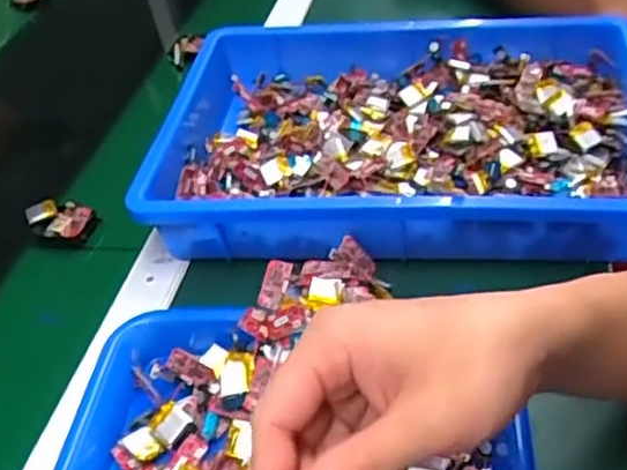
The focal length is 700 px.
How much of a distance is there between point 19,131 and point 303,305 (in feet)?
3.67

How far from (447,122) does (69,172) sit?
109.9 centimetres

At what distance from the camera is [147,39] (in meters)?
1.41

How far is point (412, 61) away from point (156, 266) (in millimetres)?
293

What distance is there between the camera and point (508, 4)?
740 mm

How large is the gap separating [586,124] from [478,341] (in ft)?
1.04

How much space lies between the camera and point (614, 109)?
1.728 feet

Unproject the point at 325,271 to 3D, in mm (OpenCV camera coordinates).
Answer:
(7, 22, 429)

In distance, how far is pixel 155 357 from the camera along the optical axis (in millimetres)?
457

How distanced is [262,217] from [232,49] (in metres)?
0.23

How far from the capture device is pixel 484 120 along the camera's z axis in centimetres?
53.1

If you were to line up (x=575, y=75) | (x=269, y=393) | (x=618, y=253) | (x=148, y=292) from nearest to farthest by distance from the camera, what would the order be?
(x=269, y=393)
(x=618, y=253)
(x=148, y=292)
(x=575, y=75)

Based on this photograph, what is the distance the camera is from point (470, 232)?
45.9 cm

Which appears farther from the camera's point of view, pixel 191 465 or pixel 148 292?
pixel 148 292

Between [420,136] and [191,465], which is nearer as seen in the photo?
[191,465]

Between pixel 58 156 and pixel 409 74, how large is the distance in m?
1.02

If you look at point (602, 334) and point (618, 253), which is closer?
point (602, 334)

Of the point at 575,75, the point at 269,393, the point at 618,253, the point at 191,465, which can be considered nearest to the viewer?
the point at 269,393

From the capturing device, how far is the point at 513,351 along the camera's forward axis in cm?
25.9

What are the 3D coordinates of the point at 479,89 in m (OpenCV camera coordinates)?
(0.137, -0.120, 0.570)

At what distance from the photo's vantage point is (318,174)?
52.0cm

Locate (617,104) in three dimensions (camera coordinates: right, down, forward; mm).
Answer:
(234, -101, 526)

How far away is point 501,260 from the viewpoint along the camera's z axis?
478 millimetres
